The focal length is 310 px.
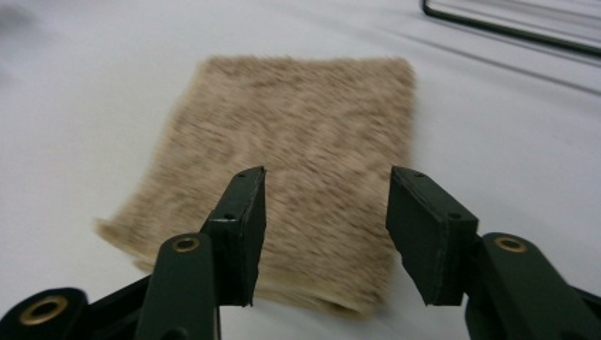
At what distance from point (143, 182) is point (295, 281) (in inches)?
4.31

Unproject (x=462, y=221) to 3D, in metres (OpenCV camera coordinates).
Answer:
(0.035, 0.011, 0.066)

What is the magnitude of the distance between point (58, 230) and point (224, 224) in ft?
0.524

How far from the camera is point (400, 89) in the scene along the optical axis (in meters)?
0.173

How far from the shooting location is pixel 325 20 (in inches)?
8.76

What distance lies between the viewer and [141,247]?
15.7 cm

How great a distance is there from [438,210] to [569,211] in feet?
0.332

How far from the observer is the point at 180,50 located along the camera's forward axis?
0.781ft

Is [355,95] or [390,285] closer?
[390,285]

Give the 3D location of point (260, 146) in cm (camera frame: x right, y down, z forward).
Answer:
(-2.2, -1.4, 17.7)

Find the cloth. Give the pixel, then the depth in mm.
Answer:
[298,155], 166 mm

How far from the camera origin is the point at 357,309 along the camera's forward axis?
0.401 ft

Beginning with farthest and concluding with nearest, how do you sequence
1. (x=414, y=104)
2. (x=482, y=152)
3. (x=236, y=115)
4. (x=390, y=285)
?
(x=236, y=115), (x=414, y=104), (x=482, y=152), (x=390, y=285)

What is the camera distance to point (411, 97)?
17.1 centimetres

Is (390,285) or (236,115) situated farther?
(236,115)

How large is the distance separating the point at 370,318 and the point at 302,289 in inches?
1.16

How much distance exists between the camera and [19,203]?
189mm

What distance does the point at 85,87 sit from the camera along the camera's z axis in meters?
0.237
